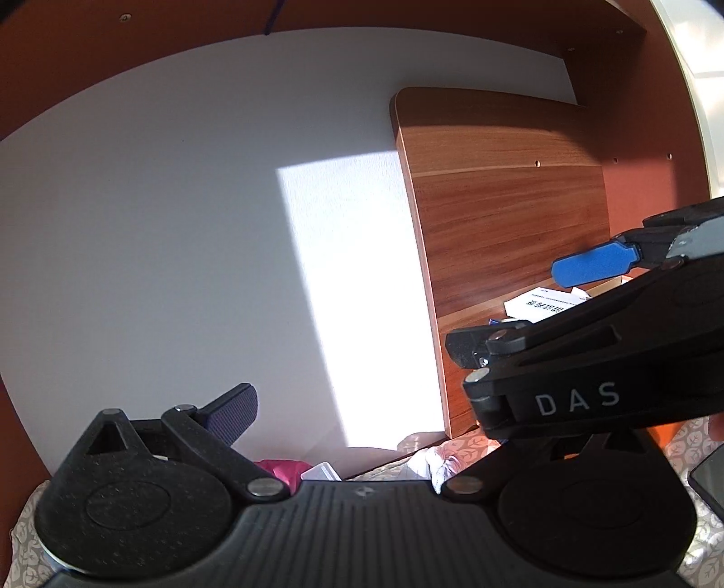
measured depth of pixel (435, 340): 33.0 centimetres
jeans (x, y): Not in this picture
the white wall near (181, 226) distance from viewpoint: 25.1 centimetres
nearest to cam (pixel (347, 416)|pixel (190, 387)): Pixel (190, 387)
